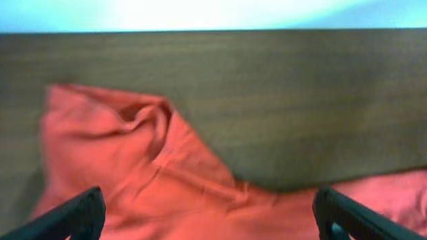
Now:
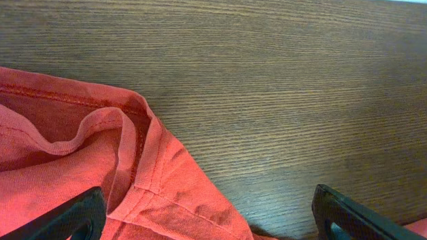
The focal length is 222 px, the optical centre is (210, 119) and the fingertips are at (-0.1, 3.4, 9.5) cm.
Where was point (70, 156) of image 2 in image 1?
[132, 131]
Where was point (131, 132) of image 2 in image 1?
[162, 120]
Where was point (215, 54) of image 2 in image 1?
[209, 73]
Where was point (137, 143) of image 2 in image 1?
[165, 125]
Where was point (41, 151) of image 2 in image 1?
[118, 128]
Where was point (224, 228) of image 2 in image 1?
[216, 174]
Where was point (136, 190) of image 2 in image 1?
[165, 150]
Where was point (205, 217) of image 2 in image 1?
[204, 167]
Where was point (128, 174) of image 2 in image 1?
[161, 141]
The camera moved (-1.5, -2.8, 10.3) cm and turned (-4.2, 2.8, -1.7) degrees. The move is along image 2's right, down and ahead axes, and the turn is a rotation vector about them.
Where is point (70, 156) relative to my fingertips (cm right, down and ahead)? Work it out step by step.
Same point in image 1: (132, 131)
Lens distortion: small
Without the rotation = (132, 131) rotated by (4.2, -2.8, 1.7) degrees = (120, 112)
Shift in x = 120 − 70 = 50 px
Pixels from centre = 120 − 210 = -90 px
Depth = (focal length × move right − pixels from centre × move ahead) / shift = (222 × (-1.5) − (-90) × 10.3) / 50 = (-333 − (-927)) / 50 = 594 / 50 = 11.9 cm
Right of the camera = (x − centre x) × depth / focal length = (70 − 210) × 11.9 / 222 = -7.5 cm
Down from the camera = (y − centre y) × depth / focal length = (156 − 119) × 11.9 / 222 = 2.0 cm
Offset = (right, down, depth) − fingertips = (-7.5, 2.0, 11.9) − (-0.1, 3.4, 9.5) = (-7.4, -1.4, 2.4) cm
Would the fingertips close on that exact spot? no
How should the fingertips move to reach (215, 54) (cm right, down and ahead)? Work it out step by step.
Same point in image 1: (209, 73)
Lens distortion: small
Without the rotation = (209, 73) rotated by (4.2, -2.8, 1.7) degrees = (200, 55)
Shift in x = 200 − 215 = -15 px
Pixels from centre = 200 − 210 = -10 px
Depth = (focal length × move right − pixels from centre × move ahead) / shift = (222 × (-1.5) − (-10) × 10.3) / (-15) = (-333 − (-103)) / (-15) = -230 / (-15) = 15.3 cm
Right of the camera = (x − centre x) × depth / focal length = (215 − 210) × 15.3 / 222 = 0.3 cm
Down from the camera = (y − centre y) × depth / focal length = (54 − 119) × 15.3 / 222 = -4.5 cm
Offset = (right, down, depth) − fingertips = (0.3, -4.5, 15.3) − (-0.1, 3.4, 9.5) = (0.4, -7.9, 5.8) cm
Would the fingertips close on that exact spot? no
